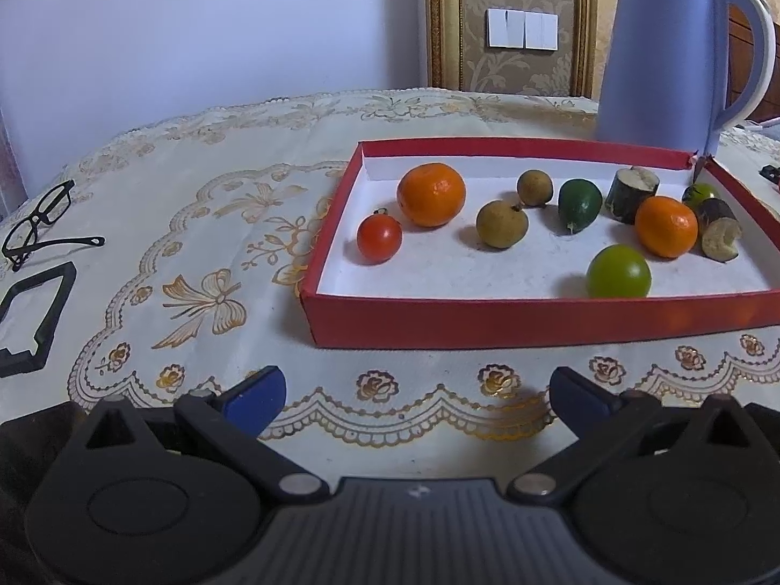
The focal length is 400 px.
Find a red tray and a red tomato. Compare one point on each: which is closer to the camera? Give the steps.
Red tray: pixel (537, 317), depth ≈ 16.3 cm
Red tomato: pixel (378, 239), depth ≈ 22.3 cm
Comparison: 16.3 < 22.3
Closer: red tray
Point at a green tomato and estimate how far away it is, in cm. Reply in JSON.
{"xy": [618, 272], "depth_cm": 17.8}
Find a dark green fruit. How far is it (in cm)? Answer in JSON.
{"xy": [578, 205], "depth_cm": 24.3}
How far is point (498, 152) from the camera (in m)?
0.309
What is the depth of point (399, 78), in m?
0.866
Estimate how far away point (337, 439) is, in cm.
14.6
